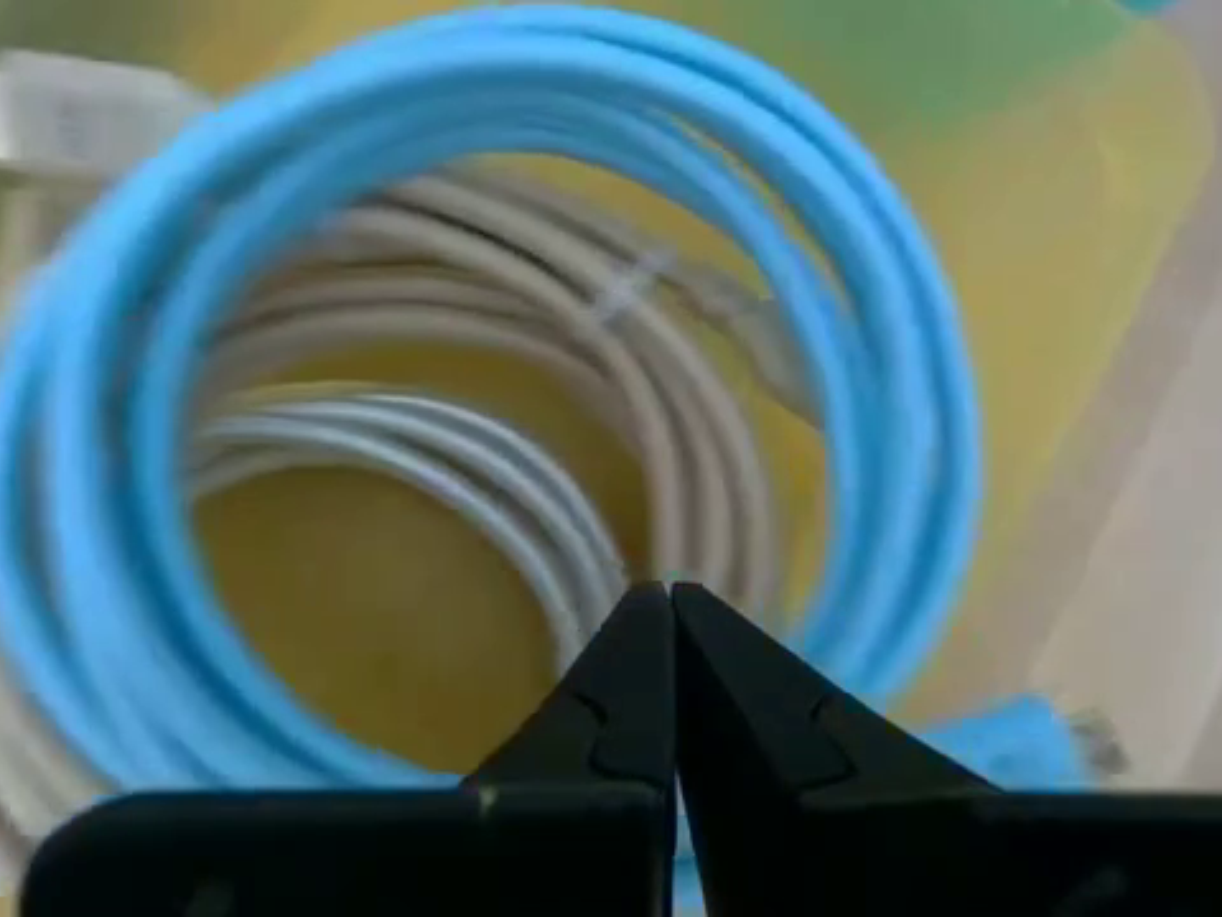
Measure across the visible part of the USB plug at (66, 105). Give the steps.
Real size: about 2.1 cm
Edges: (56, 178), (73, 57)
Apparent size = sqrt((73 - 56)^2 + (178 - 57)^2) = 122 px
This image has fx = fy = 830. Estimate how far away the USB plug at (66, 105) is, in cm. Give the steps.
Distance from the camera = focal length * real size / apparent size = 830 * 2.1 / 122 = 14.3 cm
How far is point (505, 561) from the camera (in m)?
0.181
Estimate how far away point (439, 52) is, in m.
0.120
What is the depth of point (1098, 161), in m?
0.211
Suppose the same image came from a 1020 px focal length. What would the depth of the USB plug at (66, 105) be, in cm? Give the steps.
Distance from the camera = focal length * real size / apparent size = 1020 * 2.1 / 122 = 17.6 cm
